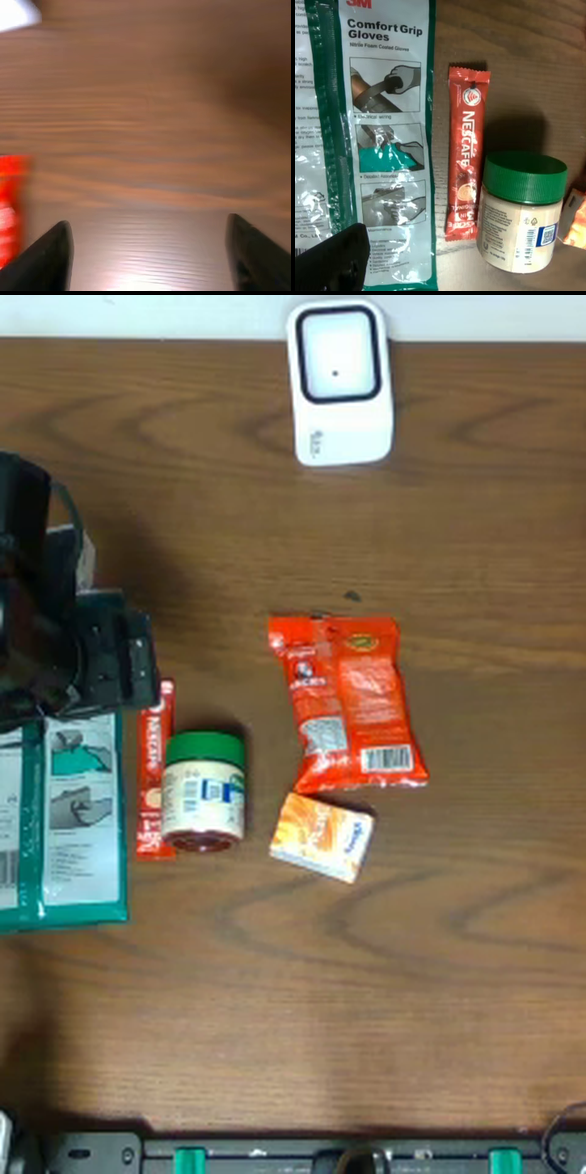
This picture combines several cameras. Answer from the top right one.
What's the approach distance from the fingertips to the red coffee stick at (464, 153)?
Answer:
Approximately 4.9 inches.
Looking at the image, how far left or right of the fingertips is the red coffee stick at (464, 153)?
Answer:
Around 0.4 inches to the left.
